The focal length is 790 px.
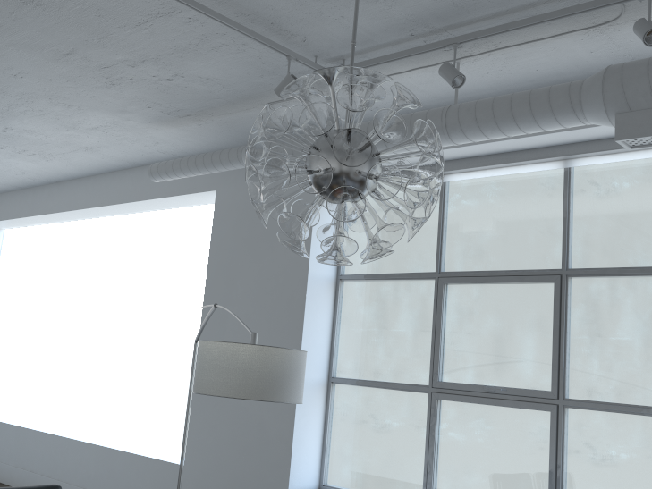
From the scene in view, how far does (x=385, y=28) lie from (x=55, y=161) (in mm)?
4611

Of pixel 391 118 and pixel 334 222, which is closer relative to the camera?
pixel 391 118

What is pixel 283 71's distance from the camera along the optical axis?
16.1 ft

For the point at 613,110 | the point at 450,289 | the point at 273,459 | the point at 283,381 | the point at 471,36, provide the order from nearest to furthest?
the point at 283,381 → the point at 613,110 → the point at 471,36 → the point at 273,459 → the point at 450,289

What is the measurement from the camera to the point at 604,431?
18.1 metres

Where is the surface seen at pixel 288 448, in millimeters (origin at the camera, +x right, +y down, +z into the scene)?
(-270, 1445, 5688)

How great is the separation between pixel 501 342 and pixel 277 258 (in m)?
12.2

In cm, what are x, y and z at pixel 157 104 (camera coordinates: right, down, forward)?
(-123, -103, 572)

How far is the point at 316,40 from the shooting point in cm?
442

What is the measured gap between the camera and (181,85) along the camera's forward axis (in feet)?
17.4

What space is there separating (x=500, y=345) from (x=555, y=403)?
1277 centimetres

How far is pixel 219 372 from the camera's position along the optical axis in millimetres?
2956

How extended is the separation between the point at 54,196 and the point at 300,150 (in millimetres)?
7103

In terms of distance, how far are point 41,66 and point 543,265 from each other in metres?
15.6

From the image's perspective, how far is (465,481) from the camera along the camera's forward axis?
16258 mm

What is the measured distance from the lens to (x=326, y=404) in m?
5.95

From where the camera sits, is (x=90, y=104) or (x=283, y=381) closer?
(x=283, y=381)

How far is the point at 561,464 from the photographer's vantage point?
4.74 meters

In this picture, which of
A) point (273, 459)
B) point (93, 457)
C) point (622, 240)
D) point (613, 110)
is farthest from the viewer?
point (622, 240)

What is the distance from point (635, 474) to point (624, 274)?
50.8ft

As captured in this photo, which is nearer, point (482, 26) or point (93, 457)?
point (482, 26)

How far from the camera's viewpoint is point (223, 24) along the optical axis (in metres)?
4.11

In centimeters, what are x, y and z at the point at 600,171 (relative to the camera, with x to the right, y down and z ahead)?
(674, -181, 1989)
